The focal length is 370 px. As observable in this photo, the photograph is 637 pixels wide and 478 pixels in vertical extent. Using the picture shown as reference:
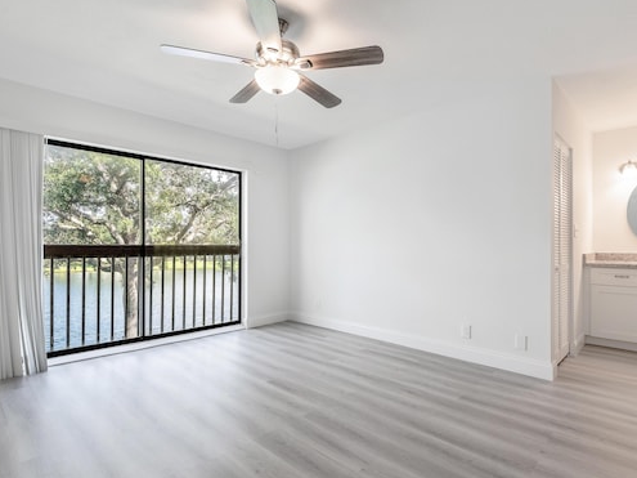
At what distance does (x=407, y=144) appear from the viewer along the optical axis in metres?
3.89

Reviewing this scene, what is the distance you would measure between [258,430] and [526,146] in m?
2.99

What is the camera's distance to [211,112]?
3.92 m

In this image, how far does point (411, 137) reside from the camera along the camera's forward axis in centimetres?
385

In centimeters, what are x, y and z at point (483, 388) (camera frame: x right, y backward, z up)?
(126, -271, -113)

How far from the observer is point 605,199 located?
163 inches

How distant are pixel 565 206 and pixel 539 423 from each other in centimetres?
210

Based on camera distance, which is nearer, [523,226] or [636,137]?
[523,226]

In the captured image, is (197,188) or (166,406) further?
(197,188)

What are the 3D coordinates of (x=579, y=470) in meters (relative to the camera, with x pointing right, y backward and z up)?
(1.27, -1.70, -1.12)

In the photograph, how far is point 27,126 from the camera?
3.27 metres

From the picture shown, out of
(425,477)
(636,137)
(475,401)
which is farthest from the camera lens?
(636,137)

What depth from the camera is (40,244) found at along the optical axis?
3329mm

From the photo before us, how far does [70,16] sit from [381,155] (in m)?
2.93

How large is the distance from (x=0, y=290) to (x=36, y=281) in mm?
236

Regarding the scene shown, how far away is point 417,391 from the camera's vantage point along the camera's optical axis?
8.86ft

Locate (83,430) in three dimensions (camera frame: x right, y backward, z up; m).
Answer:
(-1.38, -2.24, -1.13)

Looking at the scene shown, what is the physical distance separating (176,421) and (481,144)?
10.7 ft

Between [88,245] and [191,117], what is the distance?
66.4 inches

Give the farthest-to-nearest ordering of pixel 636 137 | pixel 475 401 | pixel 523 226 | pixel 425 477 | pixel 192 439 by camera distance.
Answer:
pixel 636 137 > pixel 523 226 > pixel 475 401 > pixel 192 439 > pixel 425 477

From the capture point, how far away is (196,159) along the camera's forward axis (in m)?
4.36

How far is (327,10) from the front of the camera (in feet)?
7.16

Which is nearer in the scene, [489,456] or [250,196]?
[489,456]
